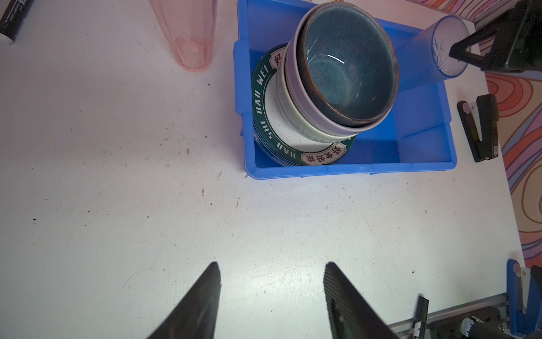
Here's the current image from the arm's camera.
If I slice the image with a vertical cut through the gripper, which piece, left or right, would not contain the pink tumbler near column 190, row 35?
right
Which edge of the pink tumbler near column 190, row 35, right or left as the camera sees it, should a person grab to hold it at the end farthest from the gripper?
left
